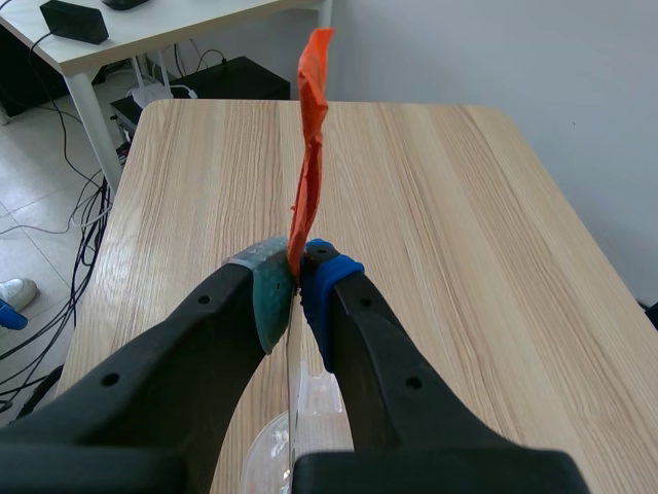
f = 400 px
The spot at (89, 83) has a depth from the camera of 29.2 inches.
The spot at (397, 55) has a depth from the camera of 45.7 inches.
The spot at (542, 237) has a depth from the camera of 20.2 inches.
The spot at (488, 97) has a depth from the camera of 38.5 inches.
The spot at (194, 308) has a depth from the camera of 3.2 inches.
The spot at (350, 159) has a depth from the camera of 22.9 inches.
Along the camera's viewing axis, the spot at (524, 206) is 21.6 inches out.
